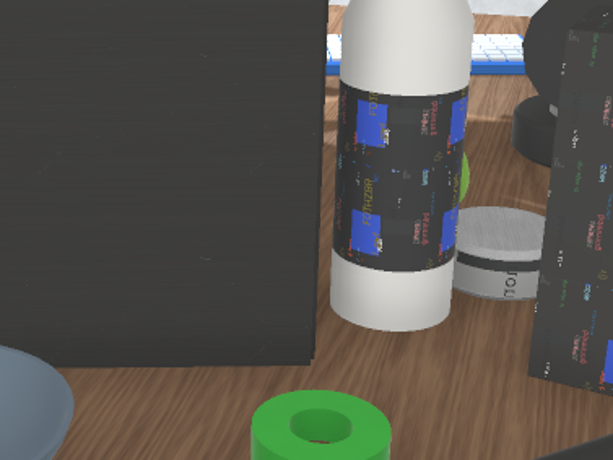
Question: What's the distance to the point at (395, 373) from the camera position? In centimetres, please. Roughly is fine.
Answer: Approximately 68 cm

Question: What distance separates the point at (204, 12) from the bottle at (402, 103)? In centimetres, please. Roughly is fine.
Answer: Approximately 14 cm

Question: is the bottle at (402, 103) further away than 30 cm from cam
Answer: Yes

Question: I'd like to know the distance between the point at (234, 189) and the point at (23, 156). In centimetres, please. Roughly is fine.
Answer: Approximately 12 cm

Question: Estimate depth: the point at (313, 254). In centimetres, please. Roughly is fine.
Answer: Approximately 65 cm

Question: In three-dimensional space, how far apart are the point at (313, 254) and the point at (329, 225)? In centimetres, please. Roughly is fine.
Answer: Approximately 23 cm

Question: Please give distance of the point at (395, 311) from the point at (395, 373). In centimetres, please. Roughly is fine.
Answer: Approximately 5 cm

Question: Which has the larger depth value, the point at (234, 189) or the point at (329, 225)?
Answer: The point at (329, 225)

